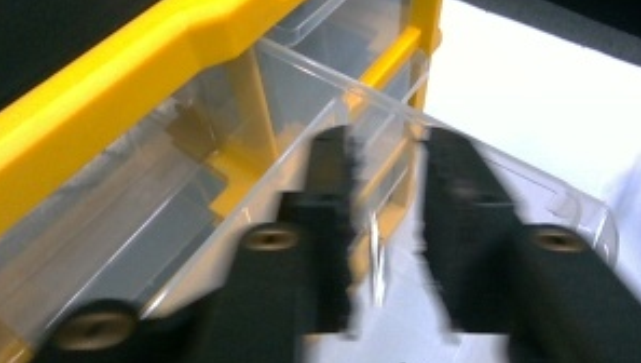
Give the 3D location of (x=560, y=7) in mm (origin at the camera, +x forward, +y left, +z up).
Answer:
(1391, -748, 542)

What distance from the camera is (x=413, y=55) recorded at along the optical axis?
0.858ft

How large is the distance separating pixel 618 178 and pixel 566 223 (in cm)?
41.5

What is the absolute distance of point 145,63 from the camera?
112 mm

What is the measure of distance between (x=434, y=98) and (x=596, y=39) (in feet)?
3.678

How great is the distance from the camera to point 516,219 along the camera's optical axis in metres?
0.076

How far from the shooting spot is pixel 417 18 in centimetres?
24.8

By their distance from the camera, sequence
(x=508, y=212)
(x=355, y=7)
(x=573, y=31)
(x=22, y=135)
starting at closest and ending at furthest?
(x=508, y=212), (x=22, y=135), (x=355, y=7), (x=573, y=31)

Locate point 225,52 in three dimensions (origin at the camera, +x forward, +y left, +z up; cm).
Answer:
(12.7, 2.6, 3.5)

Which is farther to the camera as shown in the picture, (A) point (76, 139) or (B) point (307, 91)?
(B) point (307, 91)

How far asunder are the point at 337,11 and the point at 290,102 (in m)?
0.057

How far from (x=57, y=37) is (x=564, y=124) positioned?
48.6 centimetres

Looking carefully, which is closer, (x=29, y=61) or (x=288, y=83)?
(x=29, y=61)

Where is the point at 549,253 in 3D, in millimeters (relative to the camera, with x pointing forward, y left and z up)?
(68, -34, -11)

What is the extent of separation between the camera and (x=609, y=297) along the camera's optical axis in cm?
5.9

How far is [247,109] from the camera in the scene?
176mm

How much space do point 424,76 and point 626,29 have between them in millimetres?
1365

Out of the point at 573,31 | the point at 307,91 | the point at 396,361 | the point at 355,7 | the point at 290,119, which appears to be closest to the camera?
the point at 307,91

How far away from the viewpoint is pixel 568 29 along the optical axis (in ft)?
4.461

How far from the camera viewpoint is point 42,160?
4.06 inches

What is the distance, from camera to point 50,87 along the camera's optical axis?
10.5 centimetres

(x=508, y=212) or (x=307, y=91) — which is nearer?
(x=508, y=212)

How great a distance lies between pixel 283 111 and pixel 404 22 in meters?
0.119
